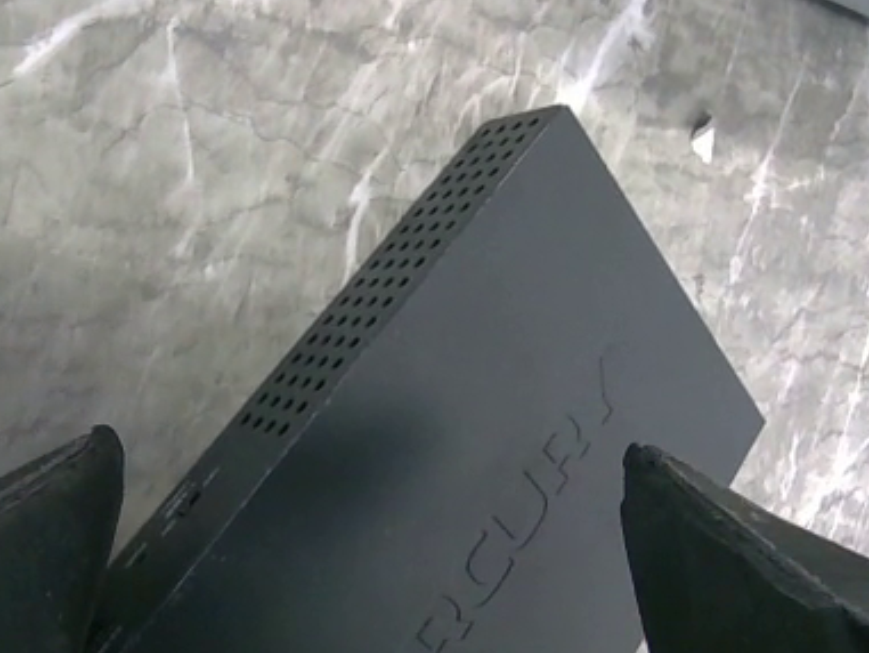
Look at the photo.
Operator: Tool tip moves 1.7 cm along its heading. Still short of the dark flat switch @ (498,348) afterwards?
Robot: yes
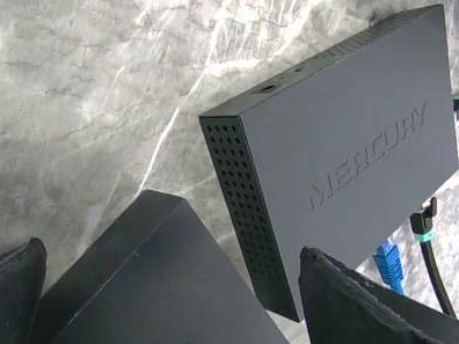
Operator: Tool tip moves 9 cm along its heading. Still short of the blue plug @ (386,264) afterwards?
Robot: no
